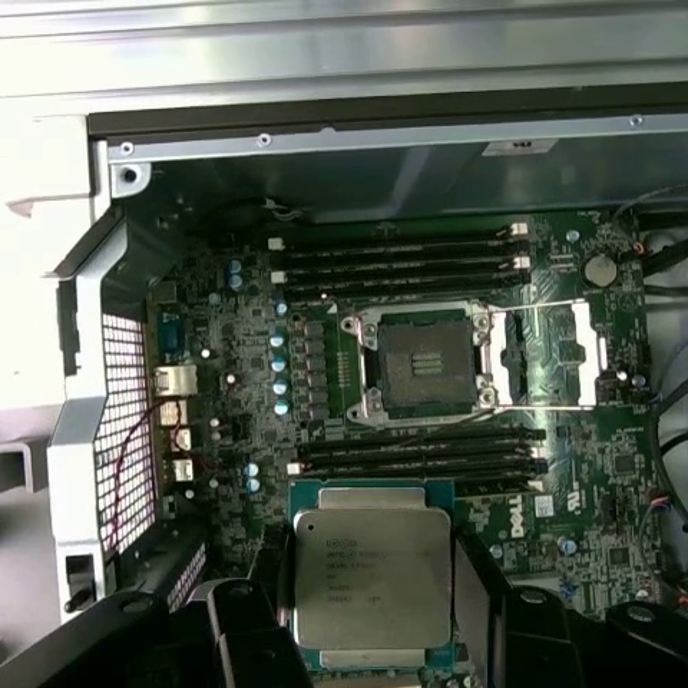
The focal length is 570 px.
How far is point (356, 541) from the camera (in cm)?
15.1
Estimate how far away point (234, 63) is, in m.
0.382
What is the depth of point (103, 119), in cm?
20.2
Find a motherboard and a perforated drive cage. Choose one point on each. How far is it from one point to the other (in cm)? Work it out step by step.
Motherboard: pixel (463, 351), depth: about 35.2 cm
Perforated drive cage: pixel (129, 394), depth: about 28.5 cm
Gap across the image: about 18.4 cm
Depth gap = 35.2 - 28.5 = 6.7 cm
Total distance = sqrt(gap across the image^2 + depth gap^2) = sqrt(18.4^2 + 6.7^2) = 19.6 cm
